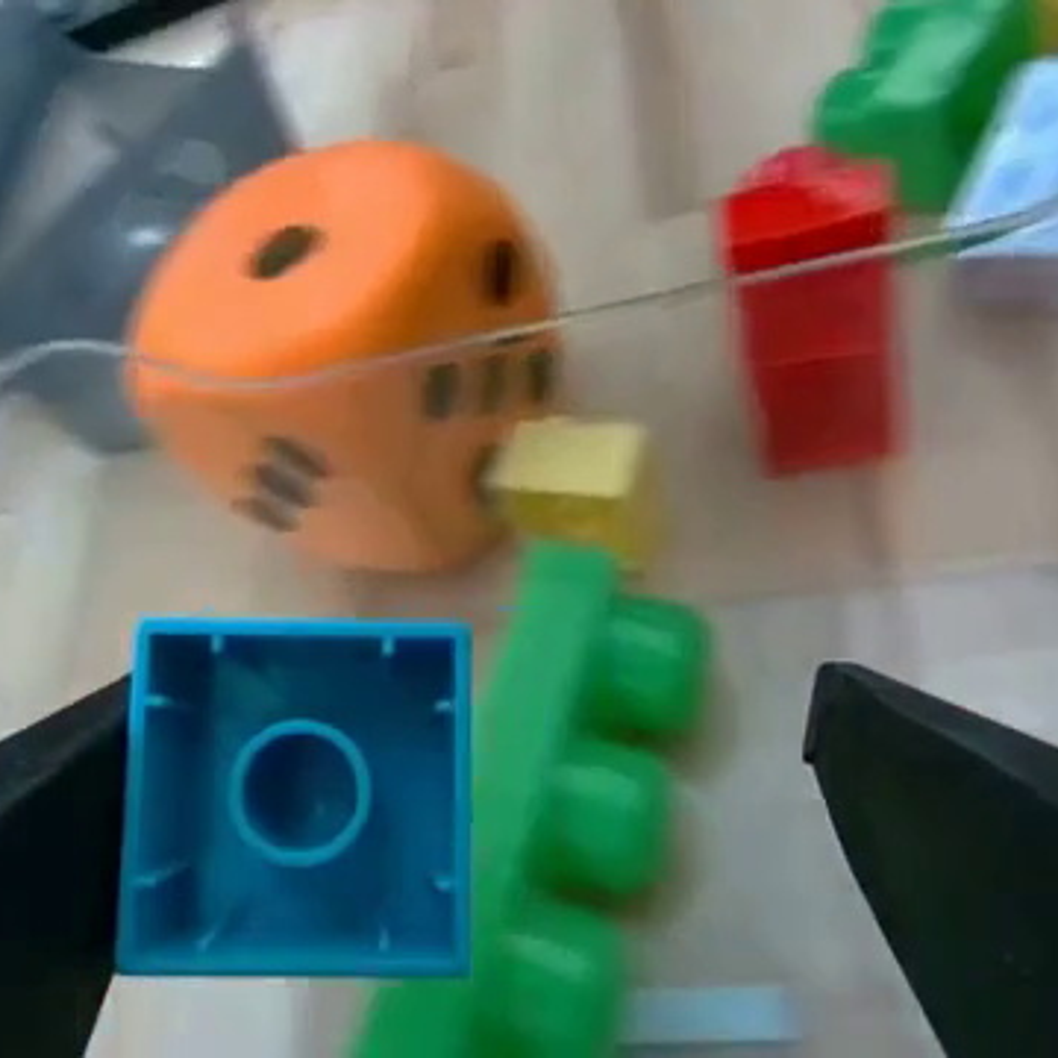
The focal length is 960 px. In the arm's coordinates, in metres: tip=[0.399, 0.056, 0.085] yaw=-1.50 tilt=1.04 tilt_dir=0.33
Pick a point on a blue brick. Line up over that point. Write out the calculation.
Blue brick: pixel (301, 794)
Where the gripper would land: (499, 705)
Error right in the picture ≈ -0.015 m
Error up in the picture ≈ -0.015 m
Picture right, in the arm's axes = (cos(yaw), sin(yaw)) = (cos(-1.50), sin(-1.50)) = (0.071, -0.997)
Picture up, in the arm's axes = (-sin(yaw), cos(yaw)) = (0.997, 0.071)
Move = error right × picture right + error up × picture up = -0.015 × (0.071, -0.997) + (-0.015) × (0.997, 0.071) = (-0.016, 0.014) m
Target = tip + move = (0.399, 0.056) + (-0.016, 0.014) = (0.383, 0.070) m
Length of the move = √((-0.016)² + 0.014²) = 0.021 m
Lined up before the move (within 0.02 m)? 0.021 ≥ 0.02, so no
